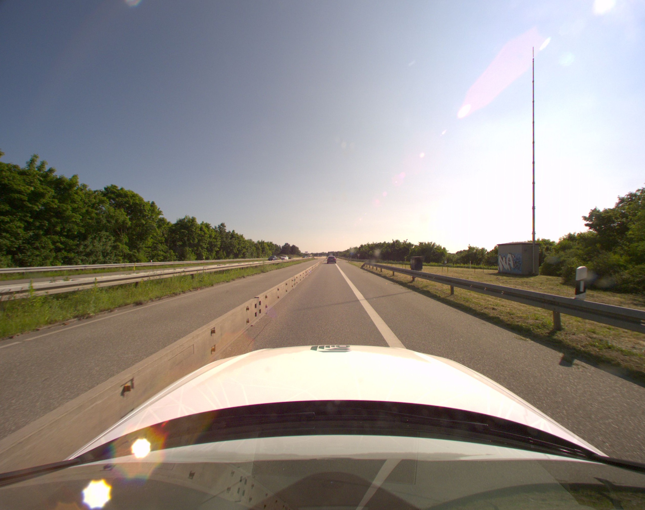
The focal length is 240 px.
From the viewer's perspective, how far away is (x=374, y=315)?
20.0ft

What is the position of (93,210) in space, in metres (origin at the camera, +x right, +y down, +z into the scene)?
(-23.43, -4.23, 24.20)

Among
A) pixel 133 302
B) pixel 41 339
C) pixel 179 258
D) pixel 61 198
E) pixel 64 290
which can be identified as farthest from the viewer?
pixel 179 258

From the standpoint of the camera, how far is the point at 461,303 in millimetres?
7134

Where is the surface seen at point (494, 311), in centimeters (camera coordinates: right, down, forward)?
(420, 144, 606)

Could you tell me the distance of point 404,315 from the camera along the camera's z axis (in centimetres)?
599

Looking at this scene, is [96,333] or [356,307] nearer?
[96,333]

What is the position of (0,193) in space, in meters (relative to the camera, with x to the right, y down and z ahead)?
(-24.43, -4.42, 18.07)

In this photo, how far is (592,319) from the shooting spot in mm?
3887

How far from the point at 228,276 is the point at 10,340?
11.1m

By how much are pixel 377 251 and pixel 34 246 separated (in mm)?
68696

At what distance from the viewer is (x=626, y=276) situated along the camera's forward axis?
449 inches

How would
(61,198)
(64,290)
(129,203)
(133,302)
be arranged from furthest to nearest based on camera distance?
(129,203) → (61,198) → (133,302) → (64,290)

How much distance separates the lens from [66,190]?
21.5 meters

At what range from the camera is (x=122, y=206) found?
31.2 metres

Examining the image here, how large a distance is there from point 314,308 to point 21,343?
5.84 m

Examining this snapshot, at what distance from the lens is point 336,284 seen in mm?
12702

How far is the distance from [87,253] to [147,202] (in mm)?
9817

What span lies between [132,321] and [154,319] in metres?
0.46

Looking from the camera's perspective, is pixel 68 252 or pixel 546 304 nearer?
pixel 546 304

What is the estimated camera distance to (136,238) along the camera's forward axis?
1350 inches

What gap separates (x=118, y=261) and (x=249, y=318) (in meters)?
33.2

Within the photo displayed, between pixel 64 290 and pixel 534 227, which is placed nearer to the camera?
pixel 64 290
